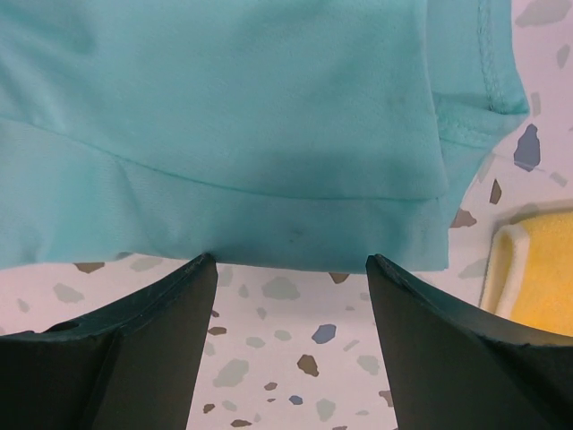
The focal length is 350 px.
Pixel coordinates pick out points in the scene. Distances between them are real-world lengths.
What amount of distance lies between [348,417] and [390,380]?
0.14 meters

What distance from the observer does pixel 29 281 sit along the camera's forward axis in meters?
0.18

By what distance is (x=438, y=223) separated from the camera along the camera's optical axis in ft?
0.54

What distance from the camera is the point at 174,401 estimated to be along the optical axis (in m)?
0.10

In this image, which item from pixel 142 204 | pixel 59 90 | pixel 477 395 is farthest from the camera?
pixel 142 204

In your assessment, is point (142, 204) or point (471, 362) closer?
point (471, 362)

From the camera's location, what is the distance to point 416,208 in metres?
0.16

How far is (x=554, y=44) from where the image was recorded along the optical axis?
141 mm

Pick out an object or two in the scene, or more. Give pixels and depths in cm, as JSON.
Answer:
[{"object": "yellow sheet", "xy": [537, 278], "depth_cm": 17.4}]

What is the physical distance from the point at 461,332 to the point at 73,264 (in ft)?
0.58

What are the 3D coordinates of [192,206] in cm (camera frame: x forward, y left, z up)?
(15.8, 4.5, 0.6)

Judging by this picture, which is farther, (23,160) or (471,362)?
(23,160)

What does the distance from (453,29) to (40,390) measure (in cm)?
16.6

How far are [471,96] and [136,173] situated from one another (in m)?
0.15

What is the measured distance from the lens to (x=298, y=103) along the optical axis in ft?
0.46

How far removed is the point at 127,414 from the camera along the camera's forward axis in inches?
2.90

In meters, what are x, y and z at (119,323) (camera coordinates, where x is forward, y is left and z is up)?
(0.076, 0.038, -0.022)

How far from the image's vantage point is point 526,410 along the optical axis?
0.176 ft
